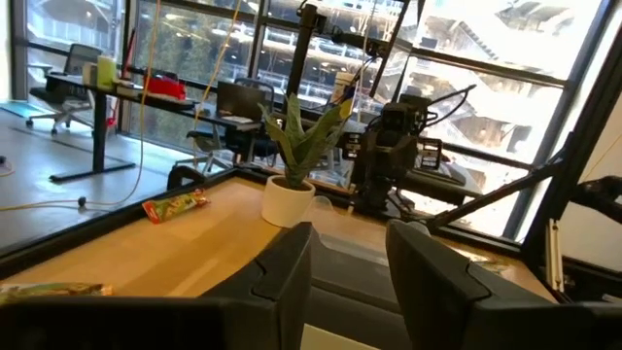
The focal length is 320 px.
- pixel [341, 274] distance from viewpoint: 0.437 metres
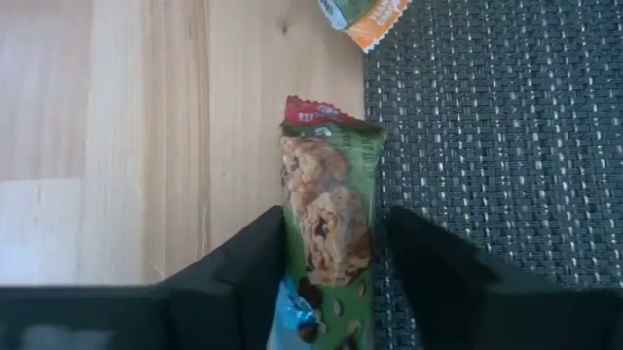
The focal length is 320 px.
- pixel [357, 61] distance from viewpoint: 0.116 metres
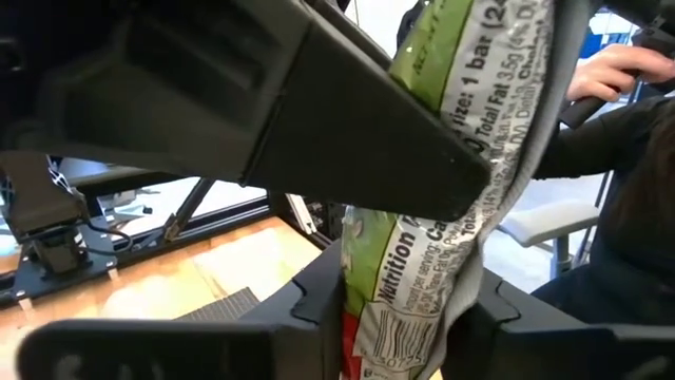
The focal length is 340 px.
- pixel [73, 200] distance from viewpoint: 0.481 metres
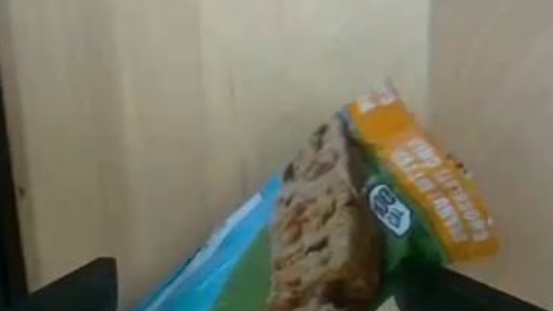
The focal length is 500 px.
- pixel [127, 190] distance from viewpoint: 0.111 metres
